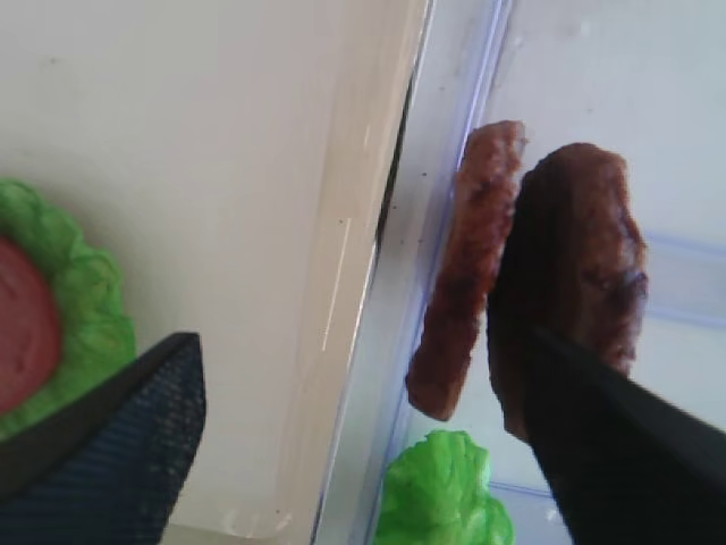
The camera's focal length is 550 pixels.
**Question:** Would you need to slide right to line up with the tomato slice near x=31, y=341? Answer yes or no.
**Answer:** No.

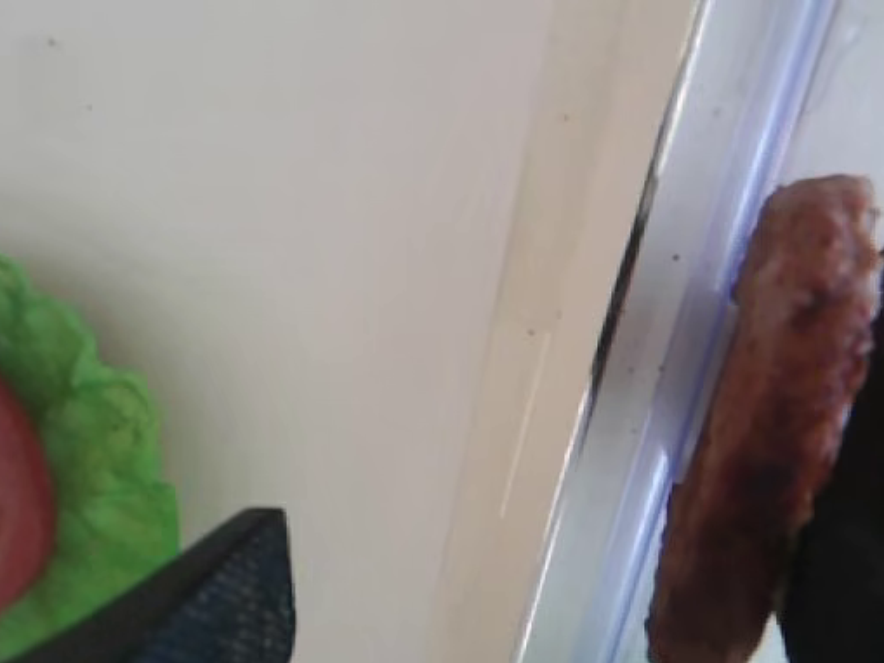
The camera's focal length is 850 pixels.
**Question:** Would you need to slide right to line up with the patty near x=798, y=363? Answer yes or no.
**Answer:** Yes.

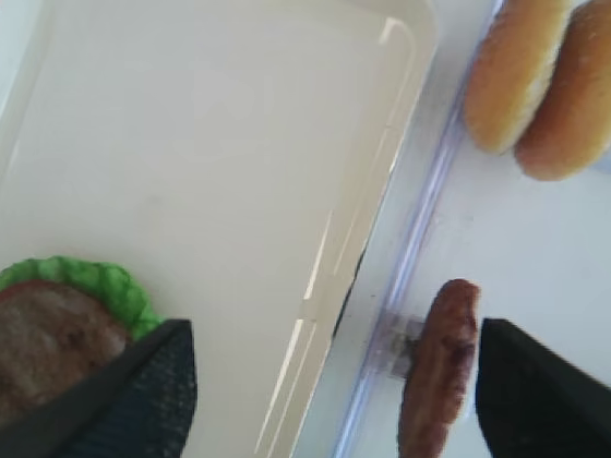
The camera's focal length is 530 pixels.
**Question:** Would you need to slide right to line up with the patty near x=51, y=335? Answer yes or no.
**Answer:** No.

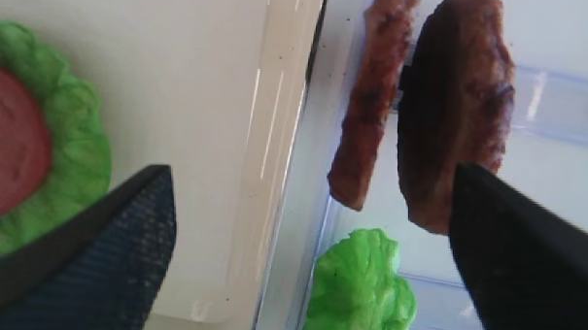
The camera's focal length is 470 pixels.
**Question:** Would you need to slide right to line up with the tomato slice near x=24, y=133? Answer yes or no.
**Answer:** No.

